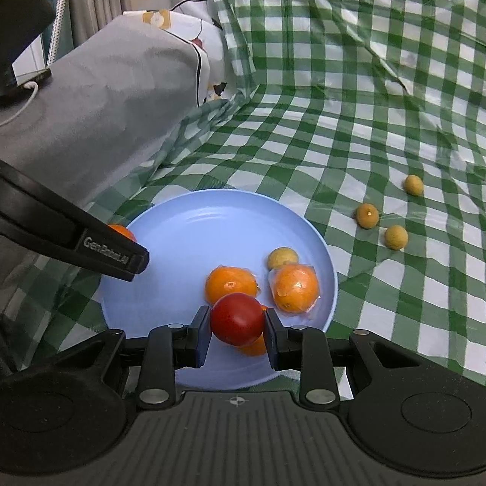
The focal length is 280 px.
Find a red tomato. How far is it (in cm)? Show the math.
Position in the image: (238, 318)
Edge pixels: (228, 344), (247, 295)
Apparent span = sqrt((247 - 228)^2 + (344 - 295)^2) = 53 px
True span: about 2.6 cm
Depth = focal length * true span / apparent span = 280 * 2.6 / 53 = 13.7 cm
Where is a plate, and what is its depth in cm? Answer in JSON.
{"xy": [180, 259], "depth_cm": 25.6}
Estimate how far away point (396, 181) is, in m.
0.336
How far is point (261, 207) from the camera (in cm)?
28.5
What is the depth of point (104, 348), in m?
0.077
